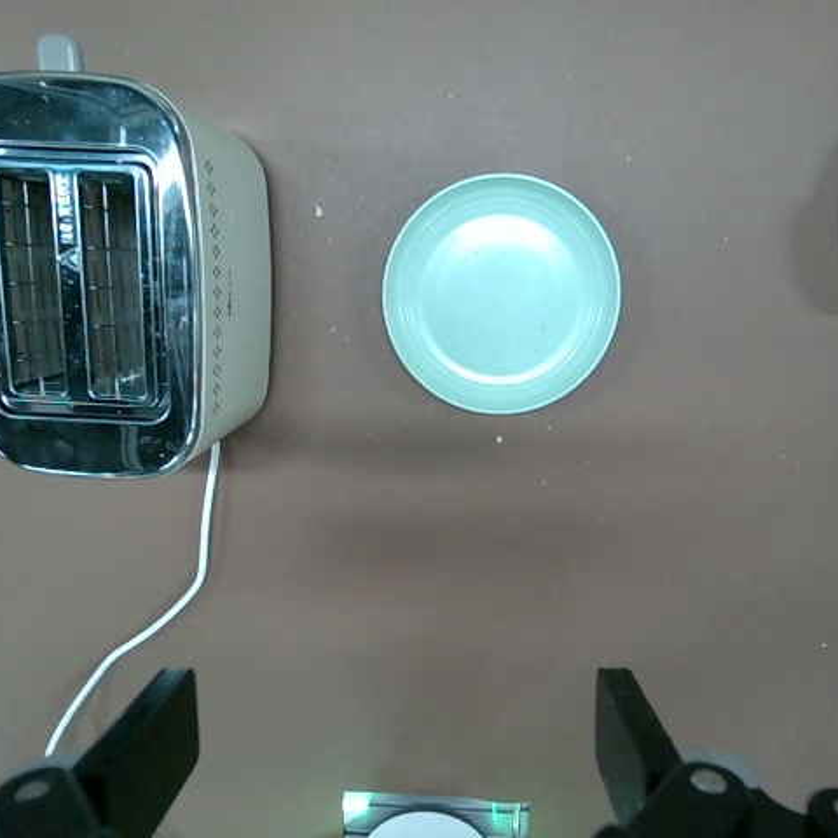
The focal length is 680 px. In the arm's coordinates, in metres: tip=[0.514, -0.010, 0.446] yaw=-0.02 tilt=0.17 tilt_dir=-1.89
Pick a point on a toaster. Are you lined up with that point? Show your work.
Toaster: at (109, 217)
Where the gripper would land: (455, 371)
Error right in the image ≈ -0.220 m
Error up in the image ≈ 0.129 m
Image right, in the arm's axes = (cos(yaw), sin(yaw)) = (cos(-0.02), sin(-0.02)) = (1.000, -0.020)
Image up, in the arm's axes = (-sin(yaw), cos(yaw)) = (0.020, 1.000)
Move = error right × image right + error up × image up = -0.220 × (1.000, -0.020) + 0.129 × (0.020, 1.000) = (-0.217, 0.133) m
Goal = tip + move = (0.514, -0.010) + (-0.217, 0.133) = (0.297, 0.123) m
Length of the move = √((-0.217)² + 0.133²) = 0.255 m
Lined up (within 0.02 m)? 0.255 ≥ 0.02, so no
